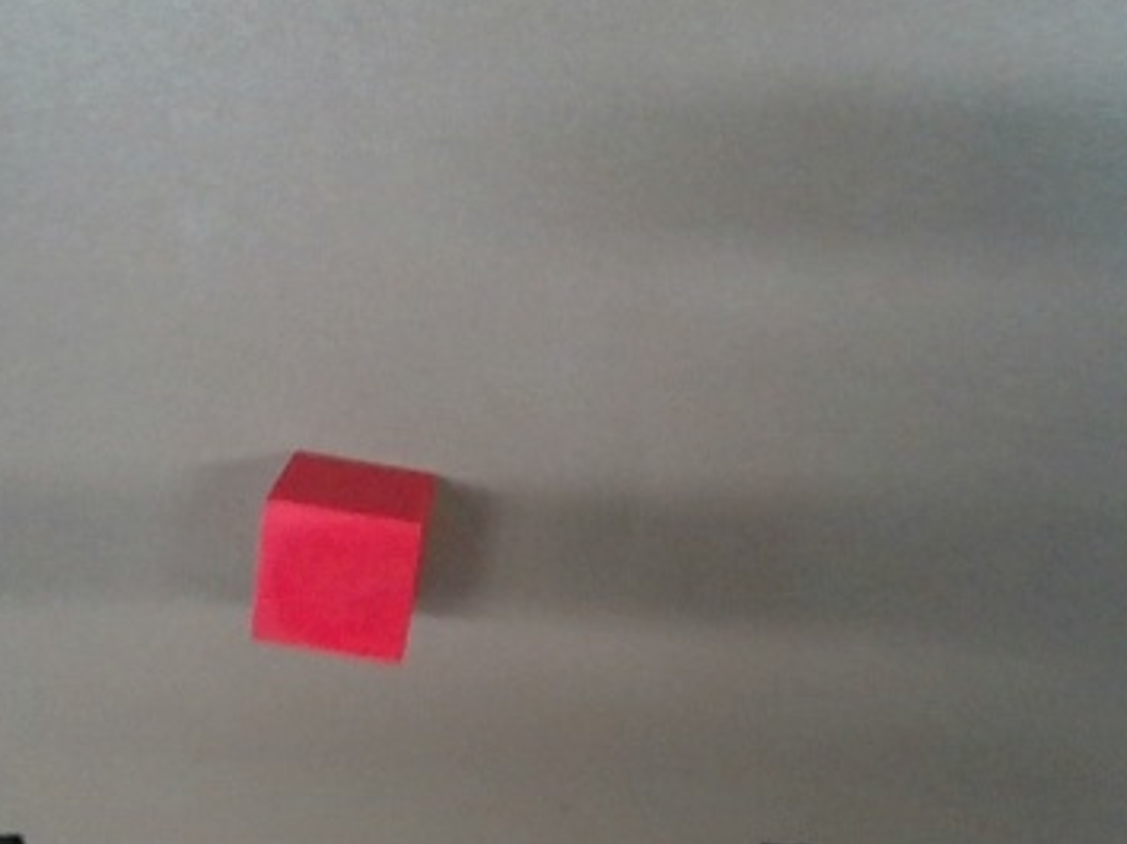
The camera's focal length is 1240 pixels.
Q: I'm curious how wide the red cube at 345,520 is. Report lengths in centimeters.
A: Approximately 3.3 centimeters.
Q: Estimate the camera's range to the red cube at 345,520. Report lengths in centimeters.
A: About 25.1 centimeters.
